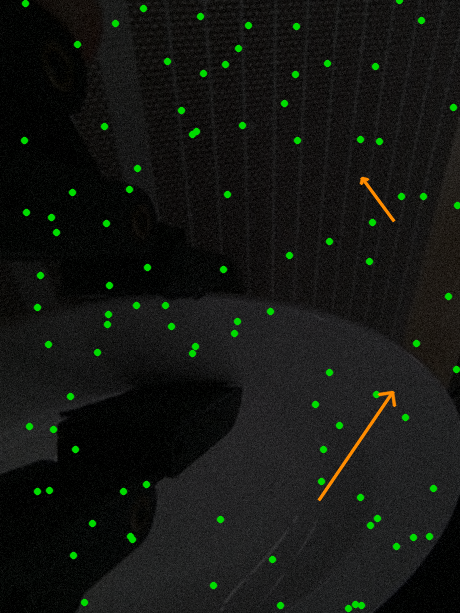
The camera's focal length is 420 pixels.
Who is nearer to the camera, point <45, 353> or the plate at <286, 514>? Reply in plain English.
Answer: Point <45, 353>.
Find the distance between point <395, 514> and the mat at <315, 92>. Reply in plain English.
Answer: I'd say 164 mm.
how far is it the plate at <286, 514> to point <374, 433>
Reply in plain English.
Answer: Looks like 73 mm.
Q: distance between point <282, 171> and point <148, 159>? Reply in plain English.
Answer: roughly 57 mm
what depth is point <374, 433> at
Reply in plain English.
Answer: About 121 mm from the camera.
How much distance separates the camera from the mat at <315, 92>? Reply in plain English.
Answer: I'd say 162 mm.
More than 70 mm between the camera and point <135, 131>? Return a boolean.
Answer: True
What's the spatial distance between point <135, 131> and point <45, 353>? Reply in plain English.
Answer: Straight line: 91 mm.
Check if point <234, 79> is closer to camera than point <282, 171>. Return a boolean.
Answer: True
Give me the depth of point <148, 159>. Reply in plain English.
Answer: About 149 mm.
